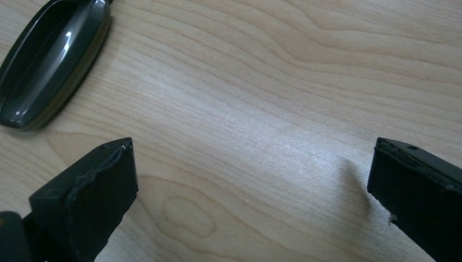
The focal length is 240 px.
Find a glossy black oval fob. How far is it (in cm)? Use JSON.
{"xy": [51, 56], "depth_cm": 12.3}
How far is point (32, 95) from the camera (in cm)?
11.7
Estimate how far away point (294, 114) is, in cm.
11.6
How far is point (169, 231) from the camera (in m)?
0.103
